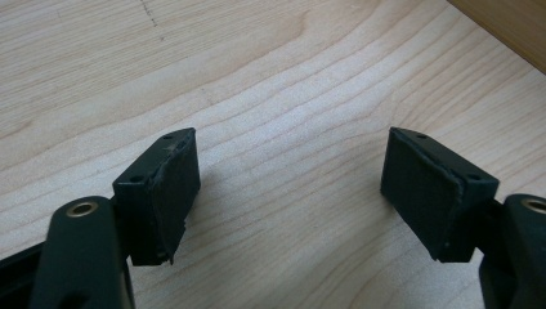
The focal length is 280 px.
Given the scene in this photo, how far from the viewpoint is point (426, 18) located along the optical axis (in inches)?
5.66

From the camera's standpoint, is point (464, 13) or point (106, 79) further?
point (464, 13)

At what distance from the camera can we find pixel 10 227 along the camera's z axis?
9.5 centimetres

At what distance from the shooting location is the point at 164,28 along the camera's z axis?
13.8 cm

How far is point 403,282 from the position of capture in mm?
90

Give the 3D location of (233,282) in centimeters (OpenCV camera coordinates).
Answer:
(-1.3, 4.1, 8.9)

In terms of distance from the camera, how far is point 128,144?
110 millimetres

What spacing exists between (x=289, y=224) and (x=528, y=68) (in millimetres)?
135

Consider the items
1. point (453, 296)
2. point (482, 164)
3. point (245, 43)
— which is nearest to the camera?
point (453, 296)

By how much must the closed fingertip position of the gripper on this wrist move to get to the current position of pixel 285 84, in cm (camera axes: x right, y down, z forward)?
(0.1, -2.7, 1.6)

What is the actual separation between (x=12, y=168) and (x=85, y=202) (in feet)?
0.225

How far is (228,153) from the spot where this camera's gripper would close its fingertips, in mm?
22

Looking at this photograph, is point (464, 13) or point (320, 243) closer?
point (320, 243)

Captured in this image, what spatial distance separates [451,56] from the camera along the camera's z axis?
5.23 inches

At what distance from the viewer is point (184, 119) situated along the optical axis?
0.115 meters

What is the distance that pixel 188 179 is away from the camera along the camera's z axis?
84mm

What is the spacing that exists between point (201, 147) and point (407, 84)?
0.094 metres

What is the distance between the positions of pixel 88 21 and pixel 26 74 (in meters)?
0.039

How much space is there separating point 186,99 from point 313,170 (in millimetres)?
62

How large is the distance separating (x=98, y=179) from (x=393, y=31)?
14.8 cm

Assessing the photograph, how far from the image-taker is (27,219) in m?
0.096

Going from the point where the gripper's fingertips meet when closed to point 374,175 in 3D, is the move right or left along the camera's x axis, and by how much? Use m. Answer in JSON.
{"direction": "right", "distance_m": 0.034}

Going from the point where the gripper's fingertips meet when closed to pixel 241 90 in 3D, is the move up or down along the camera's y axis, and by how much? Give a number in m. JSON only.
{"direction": "up", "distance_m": 0.023}

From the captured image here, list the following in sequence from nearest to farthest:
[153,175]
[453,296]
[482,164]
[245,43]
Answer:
[153,175] < [453,296] < [482,164] < [245,43]

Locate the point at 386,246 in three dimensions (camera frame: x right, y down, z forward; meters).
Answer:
(0.039, 0.031, 0.095)

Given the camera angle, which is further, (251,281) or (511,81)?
(511,81)

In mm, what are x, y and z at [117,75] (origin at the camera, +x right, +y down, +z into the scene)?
(-70, -36, 125)
